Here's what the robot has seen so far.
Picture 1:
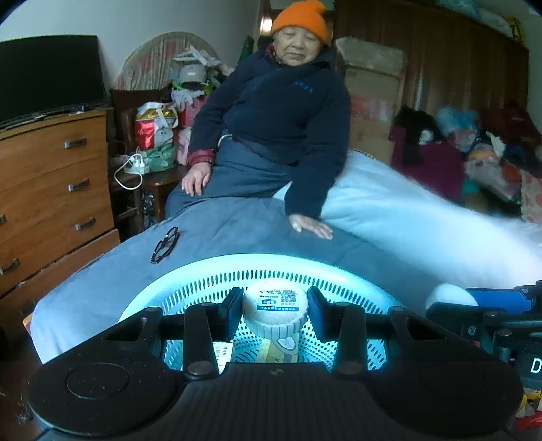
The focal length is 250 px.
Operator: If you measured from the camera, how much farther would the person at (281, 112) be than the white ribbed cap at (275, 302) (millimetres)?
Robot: 646
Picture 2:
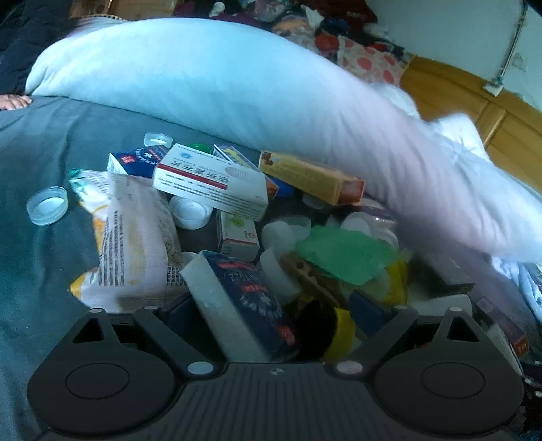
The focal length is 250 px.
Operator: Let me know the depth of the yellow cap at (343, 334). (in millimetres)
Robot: 144
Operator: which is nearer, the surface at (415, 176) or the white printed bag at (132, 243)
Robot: white printed bag at (132, 243)
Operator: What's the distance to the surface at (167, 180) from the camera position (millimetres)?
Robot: 195
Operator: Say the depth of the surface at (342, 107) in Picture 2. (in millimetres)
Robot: 354
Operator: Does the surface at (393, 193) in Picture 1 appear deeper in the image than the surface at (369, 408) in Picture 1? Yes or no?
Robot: Yes
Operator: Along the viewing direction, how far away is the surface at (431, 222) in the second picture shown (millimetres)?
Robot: 398
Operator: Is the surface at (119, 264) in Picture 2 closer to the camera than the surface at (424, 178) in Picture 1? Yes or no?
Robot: Yes
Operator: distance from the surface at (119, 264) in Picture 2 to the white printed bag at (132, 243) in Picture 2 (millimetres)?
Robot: 15
